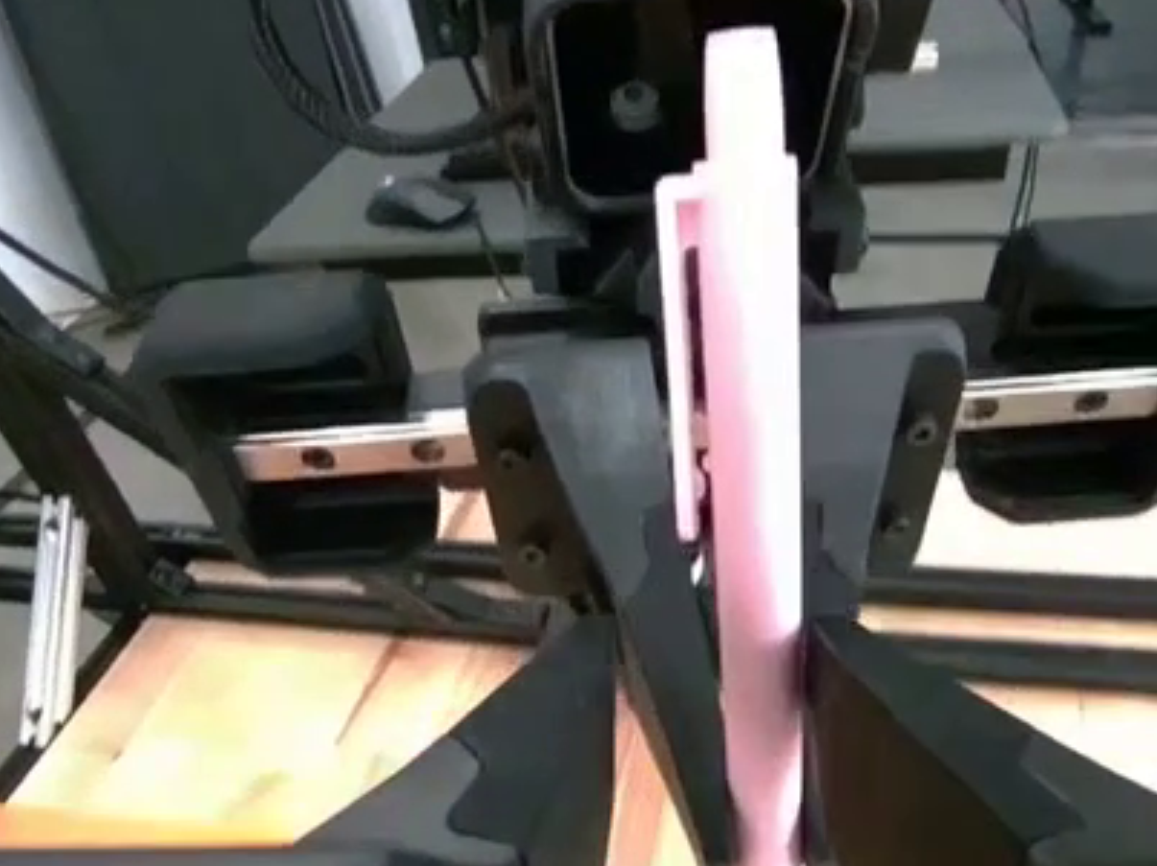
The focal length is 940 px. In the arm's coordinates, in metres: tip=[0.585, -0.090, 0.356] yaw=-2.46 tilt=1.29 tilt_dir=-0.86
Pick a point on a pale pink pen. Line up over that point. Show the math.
Pale pink pen: pixel (720, 205)
Spot straight below the gripper: (731, 780)
Offset right in the picture ≈ 0.003 m
Offset up in the picture ≈ 0.020 m
Picture right, in the arm's axes = (cos(yaw), sin(yaw)) = (cos(-2.46), sin(-2.46)) = (-0.777, -0.630)
Picture up, in the arm's axes = (-sin(yaw), cos(yaw)) = (0.630, -0.777)
Move = offset right × picture right + offset up × picture up = 0.003 × (-0.777, -0.630) + 0.020 × (0.630, -0.777) = (0.010, -0.017) m
New position = tip + move = (0.585, -0.090) + (0.010, -0.017) = (0.595, -0.107) m
Distance to move = √(0.010² + (-0.017)²) = 0.01972 m
Lined up before moving (within 0.02 m)? 0.01972 < 0.02, so yes
